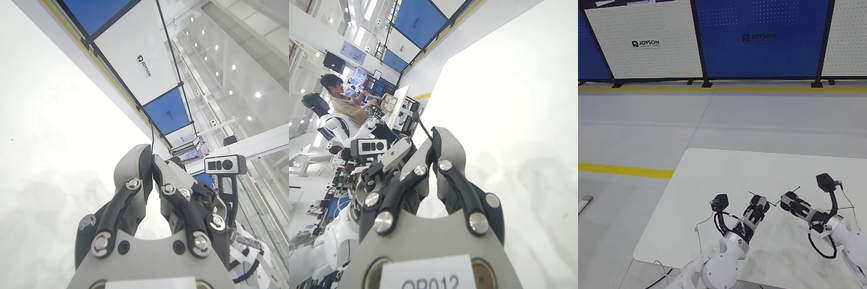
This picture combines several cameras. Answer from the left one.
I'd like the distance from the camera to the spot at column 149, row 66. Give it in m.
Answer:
2.181 metres.
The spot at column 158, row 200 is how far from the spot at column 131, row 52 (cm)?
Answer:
221.0 centimetres.
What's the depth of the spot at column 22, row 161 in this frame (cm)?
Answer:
18.6 centimetres.
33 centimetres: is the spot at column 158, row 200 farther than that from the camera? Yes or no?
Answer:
Yes.
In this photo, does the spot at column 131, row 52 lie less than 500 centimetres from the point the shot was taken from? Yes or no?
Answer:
Yes.
